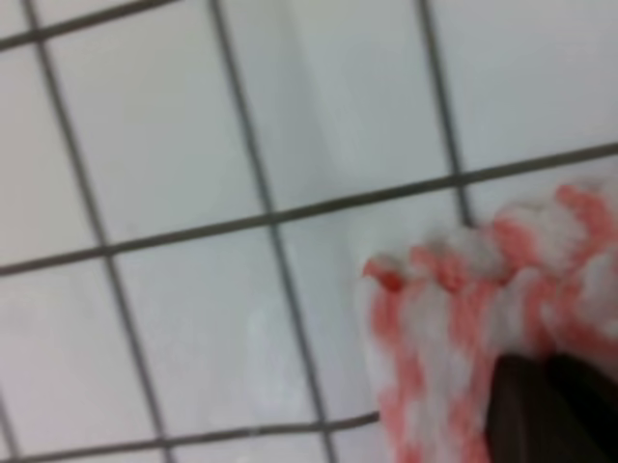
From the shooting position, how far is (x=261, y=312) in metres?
0.13

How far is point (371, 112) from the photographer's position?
116 millimetres

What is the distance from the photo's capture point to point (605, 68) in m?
0.11

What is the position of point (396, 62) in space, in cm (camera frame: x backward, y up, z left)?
(-11.3, 3.6, -1.9)

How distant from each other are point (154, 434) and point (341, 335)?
0.05m

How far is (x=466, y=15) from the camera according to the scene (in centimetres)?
10.9

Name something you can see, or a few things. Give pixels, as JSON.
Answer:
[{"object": "towel", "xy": [454, 309]}]

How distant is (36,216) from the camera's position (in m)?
0.13

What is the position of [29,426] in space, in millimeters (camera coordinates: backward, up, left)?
(-149, -45, 68)

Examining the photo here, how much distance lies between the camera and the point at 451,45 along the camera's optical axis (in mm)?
112

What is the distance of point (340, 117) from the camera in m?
0.12

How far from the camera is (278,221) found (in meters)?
0.13

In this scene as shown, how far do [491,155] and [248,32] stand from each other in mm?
57

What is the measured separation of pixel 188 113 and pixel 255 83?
0.01 meters

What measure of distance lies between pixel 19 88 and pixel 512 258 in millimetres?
113
